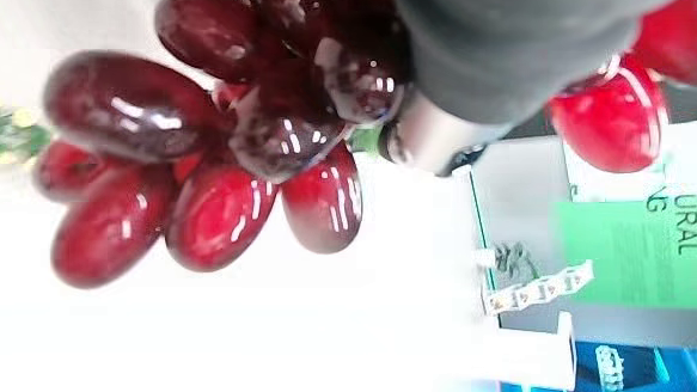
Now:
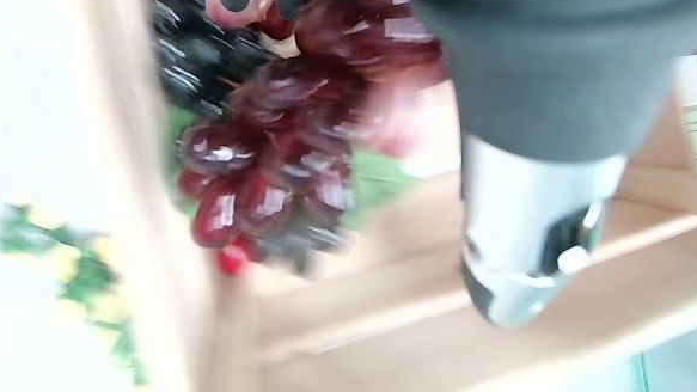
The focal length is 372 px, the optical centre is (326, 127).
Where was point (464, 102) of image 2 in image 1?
on the gripper
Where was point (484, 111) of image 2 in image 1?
on the gripper
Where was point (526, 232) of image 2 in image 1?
on the gripper
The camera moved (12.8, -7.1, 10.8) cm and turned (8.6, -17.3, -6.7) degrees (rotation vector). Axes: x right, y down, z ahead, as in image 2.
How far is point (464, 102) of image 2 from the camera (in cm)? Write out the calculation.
Match in image 1: it moves with the camera, so can't triangulate
Depth ≈ 7.2 cm
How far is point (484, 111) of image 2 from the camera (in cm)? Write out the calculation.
Match in image 1: it moves with the camera, so can't triangulate
Depth ≈ 6.9 cm
